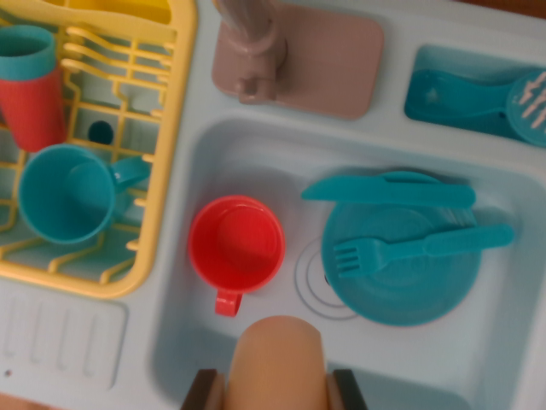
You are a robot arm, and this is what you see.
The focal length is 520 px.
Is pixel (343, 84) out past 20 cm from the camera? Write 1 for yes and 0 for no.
1

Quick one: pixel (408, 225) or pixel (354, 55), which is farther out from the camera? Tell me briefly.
That would be pixel (408, 225).

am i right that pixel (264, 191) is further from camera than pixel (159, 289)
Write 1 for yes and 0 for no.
1

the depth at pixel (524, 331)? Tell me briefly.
Roughly 29.4 cm.

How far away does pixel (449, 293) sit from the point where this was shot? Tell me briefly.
32.9 cm.

